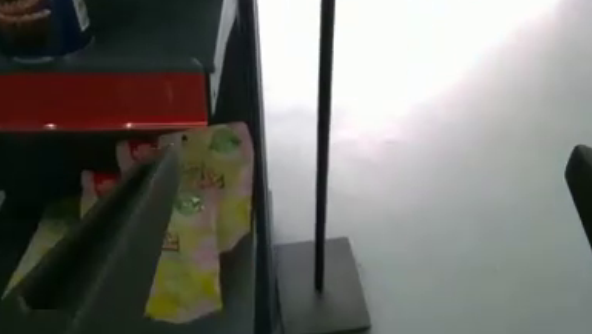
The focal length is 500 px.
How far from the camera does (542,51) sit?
2.325 meters

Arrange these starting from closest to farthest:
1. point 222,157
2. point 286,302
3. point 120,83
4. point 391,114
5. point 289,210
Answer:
point 120,83 < point 222,157 < point 286,302 < point 289,210 < point 391,114

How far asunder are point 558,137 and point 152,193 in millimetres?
2070

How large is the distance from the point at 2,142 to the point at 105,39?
1.617 ft

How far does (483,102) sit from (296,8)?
101.5 centimetres

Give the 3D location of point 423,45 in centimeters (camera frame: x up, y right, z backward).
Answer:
(56.0, 59.2, -230.6)

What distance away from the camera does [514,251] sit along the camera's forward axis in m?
1.484

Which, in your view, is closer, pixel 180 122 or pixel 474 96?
pixel 180 122

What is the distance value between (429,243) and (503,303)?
0.882 feet

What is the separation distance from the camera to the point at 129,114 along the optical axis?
37.5 centimetres

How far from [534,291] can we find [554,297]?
57 mm

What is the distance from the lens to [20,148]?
2.591 ft

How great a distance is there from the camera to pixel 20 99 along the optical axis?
0.368 meters

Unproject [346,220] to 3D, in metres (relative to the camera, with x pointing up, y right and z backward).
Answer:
(-0.169, 0.159, -1.551)

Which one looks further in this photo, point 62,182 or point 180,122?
point 62,182

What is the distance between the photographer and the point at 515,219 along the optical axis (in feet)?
5.176

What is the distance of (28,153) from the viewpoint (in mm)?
795

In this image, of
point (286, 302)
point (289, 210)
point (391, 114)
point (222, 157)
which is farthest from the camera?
point (391, 114)

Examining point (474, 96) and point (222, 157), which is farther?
point (474, 96)

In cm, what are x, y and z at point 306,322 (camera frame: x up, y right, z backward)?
(-39.2, 2.8, -125.3)

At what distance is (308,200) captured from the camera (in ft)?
5.297

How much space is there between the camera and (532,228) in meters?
1.553

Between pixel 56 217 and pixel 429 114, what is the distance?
1484 millimetres
